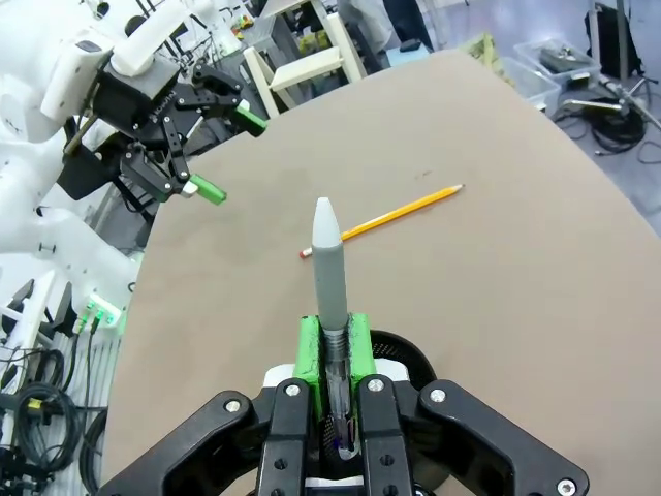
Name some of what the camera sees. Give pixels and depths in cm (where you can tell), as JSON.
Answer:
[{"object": "pencil", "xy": [398, 216], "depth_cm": 36.4}, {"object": "pen", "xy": [328, 271]}, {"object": "holder", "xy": [405, 348], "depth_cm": 17.8}]

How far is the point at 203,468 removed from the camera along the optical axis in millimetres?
77

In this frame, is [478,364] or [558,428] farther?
[478,364]

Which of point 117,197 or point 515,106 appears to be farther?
point 117,197

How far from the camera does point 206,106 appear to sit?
33.5 centimetres

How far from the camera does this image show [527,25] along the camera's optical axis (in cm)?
235.2

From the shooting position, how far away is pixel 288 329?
335mm

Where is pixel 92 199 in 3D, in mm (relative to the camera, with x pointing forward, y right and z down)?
(2670, -2000, -481)

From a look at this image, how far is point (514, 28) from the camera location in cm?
237.2

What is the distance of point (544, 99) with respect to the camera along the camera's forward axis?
159.1cm

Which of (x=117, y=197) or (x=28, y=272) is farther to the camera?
(x=117, y=197)

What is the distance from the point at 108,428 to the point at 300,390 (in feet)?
1.24

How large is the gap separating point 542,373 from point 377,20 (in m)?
3.14

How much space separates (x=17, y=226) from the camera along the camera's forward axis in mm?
480

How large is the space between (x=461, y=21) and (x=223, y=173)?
10.811 ft

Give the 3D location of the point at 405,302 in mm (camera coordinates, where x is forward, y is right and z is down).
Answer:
(306, 61, 37)

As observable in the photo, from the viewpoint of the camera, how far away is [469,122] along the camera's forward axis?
0.42 m

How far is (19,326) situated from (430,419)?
1.12m
